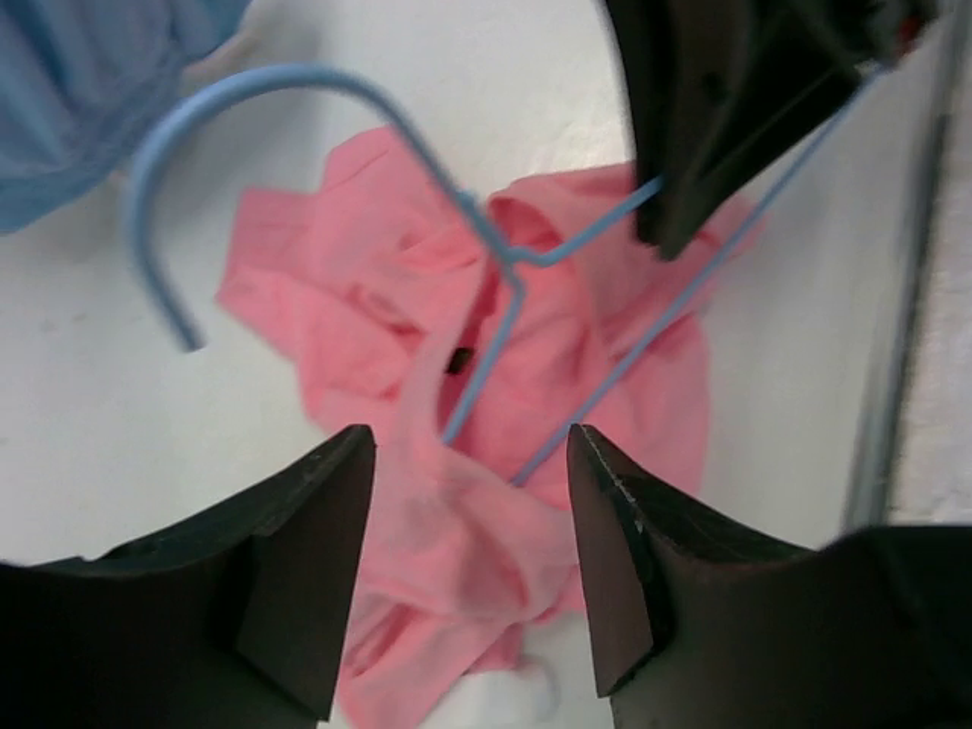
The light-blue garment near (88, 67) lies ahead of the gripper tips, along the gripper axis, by 201 millimeters.
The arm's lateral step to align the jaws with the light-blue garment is 181 millimeters to the left.
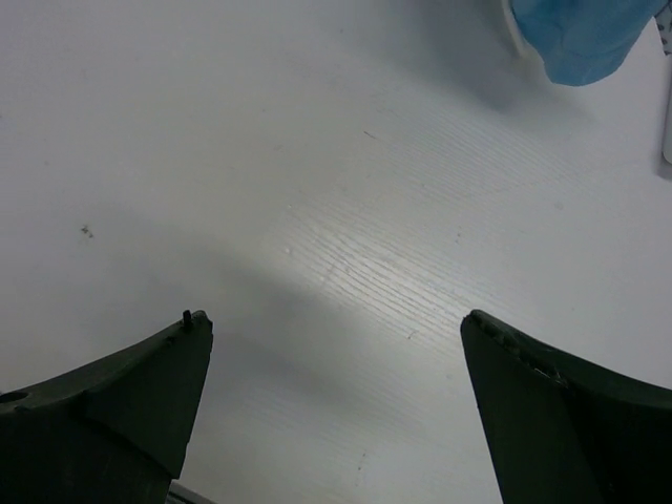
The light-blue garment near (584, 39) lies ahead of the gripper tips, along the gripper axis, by 162 millimeters.
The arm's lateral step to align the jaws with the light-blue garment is 141 millimeters to the right.
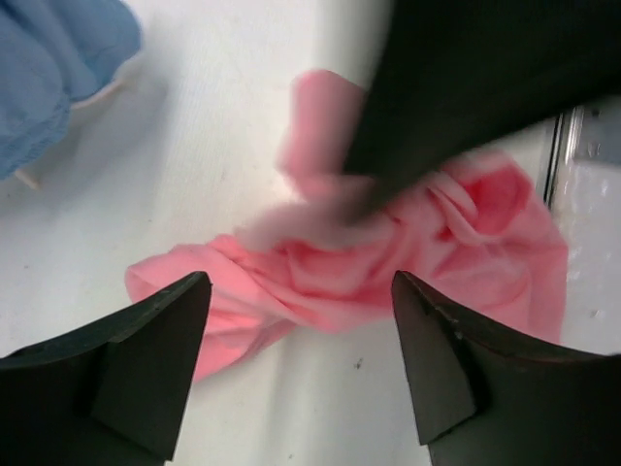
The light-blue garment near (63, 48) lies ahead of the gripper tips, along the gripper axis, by 174 millimeters.
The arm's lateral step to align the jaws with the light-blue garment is 160 millimeters to the left.
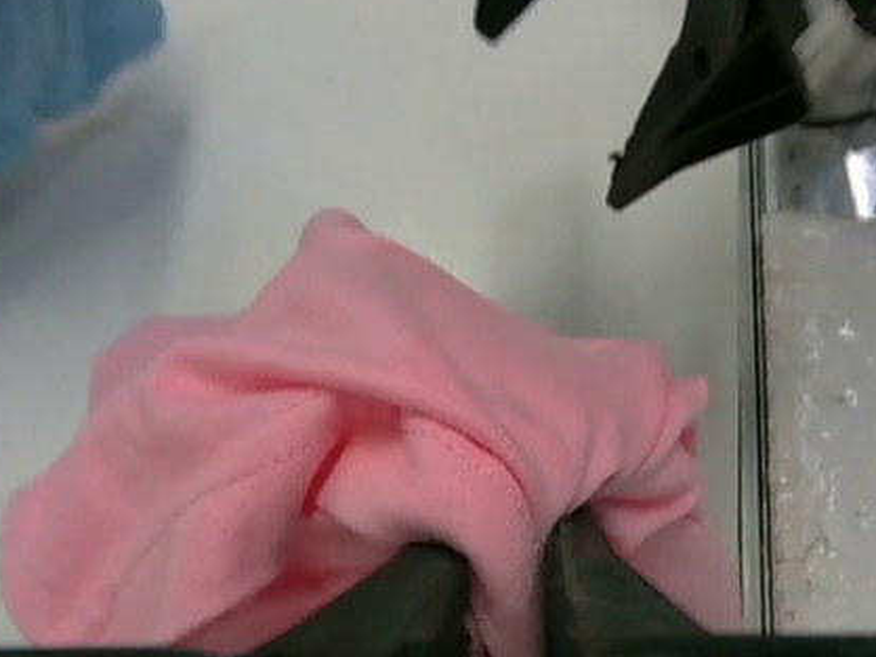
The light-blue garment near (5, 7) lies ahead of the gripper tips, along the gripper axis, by 267 millimeters.
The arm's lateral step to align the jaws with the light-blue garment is 220 millimeters to the left.
